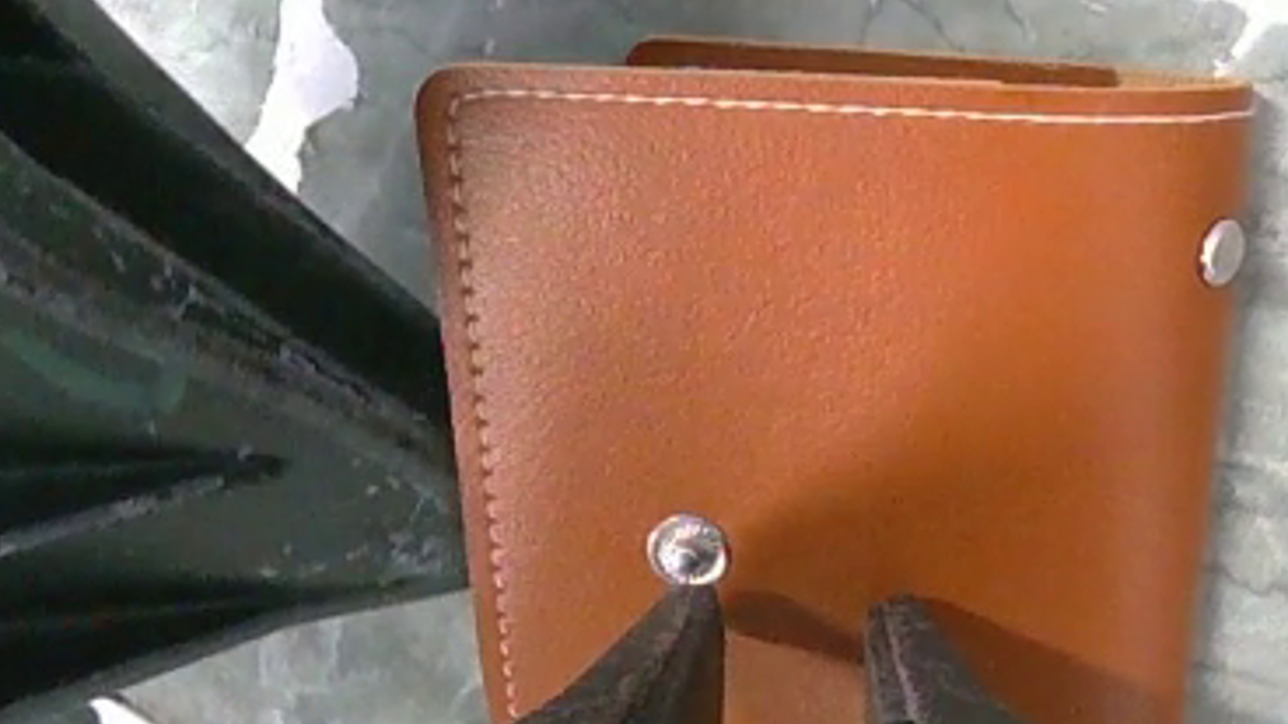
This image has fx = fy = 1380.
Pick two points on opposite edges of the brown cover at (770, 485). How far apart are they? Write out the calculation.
Real size ~ 8.0 cm
Edge pixels: (464, 465), (1204, 515)
Size in the image = sqrt((1204 - 464)**2 + (515 - 465)**2) = 742 px
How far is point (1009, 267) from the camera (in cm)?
13.0
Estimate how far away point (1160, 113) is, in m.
0.124
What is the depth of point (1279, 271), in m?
0.140
